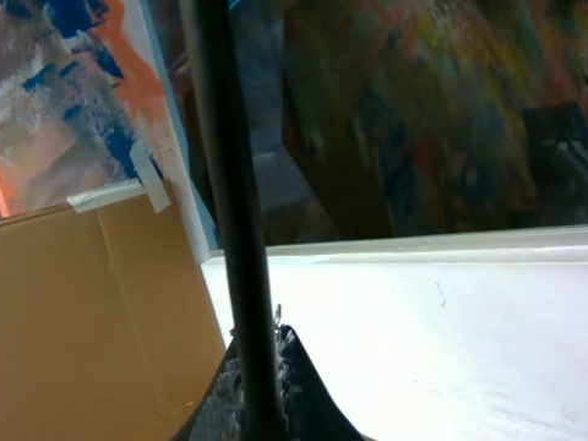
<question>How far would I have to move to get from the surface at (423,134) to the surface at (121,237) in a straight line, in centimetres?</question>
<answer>143.6 cm.</answer>
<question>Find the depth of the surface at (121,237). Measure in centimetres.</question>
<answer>97.3 cm.</answer>
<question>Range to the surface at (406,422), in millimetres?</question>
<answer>696 mm.</answer>
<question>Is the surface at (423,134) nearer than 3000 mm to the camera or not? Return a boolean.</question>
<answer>True</answer>
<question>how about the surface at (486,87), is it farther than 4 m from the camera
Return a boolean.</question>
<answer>False</answer>
